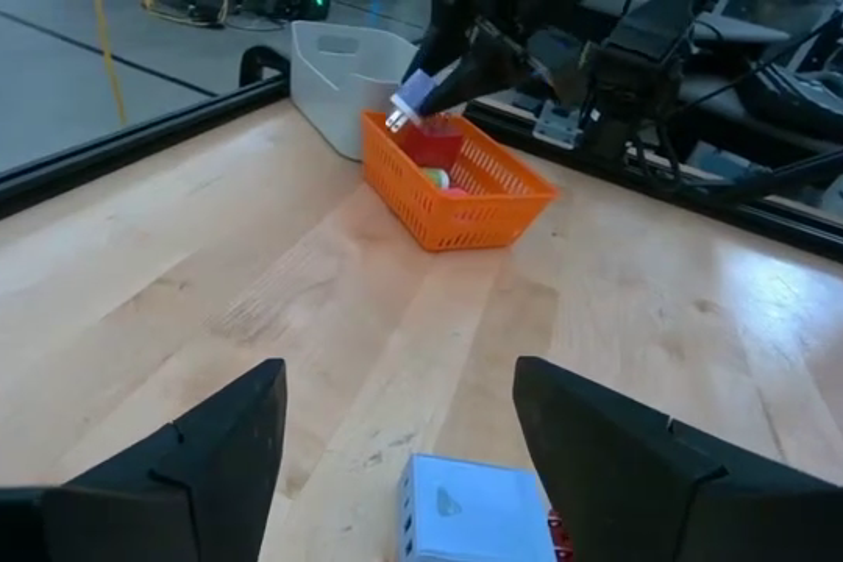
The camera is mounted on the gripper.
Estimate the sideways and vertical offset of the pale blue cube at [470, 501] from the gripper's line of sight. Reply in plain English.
Correction is 37 mm right and 95 mm down.
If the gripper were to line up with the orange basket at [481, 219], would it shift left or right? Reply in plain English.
Right, as far as I can tell.
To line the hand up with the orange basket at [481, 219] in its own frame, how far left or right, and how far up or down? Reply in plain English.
It's 86 mm right and 27 mm down.
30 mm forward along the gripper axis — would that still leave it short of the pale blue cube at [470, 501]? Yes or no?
Yes
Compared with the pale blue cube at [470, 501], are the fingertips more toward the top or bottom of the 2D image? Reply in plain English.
The fingertips are nearer the top of the 2D image than the pale blue cube at [470, 501].
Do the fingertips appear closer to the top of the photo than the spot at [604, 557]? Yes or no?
Yes.
